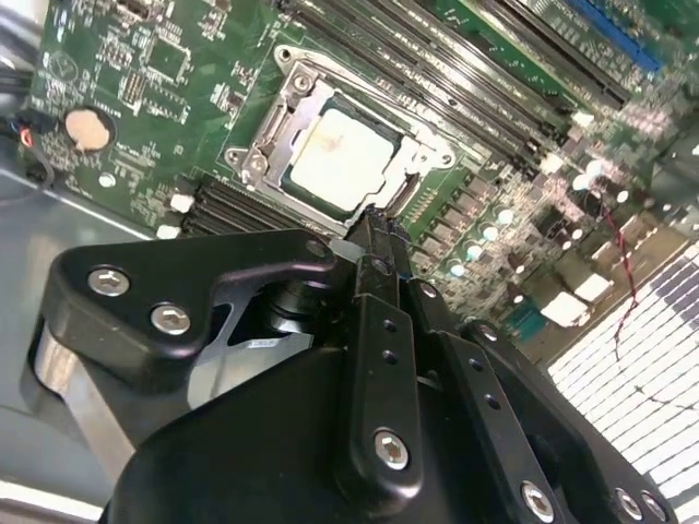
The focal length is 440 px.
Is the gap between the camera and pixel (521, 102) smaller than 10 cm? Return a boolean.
false

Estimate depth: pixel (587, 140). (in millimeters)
219 mm

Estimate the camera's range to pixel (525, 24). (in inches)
7 in

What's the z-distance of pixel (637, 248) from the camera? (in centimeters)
23 cm

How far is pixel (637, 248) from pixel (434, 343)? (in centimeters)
19 cm

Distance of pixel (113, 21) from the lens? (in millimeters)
188 mm

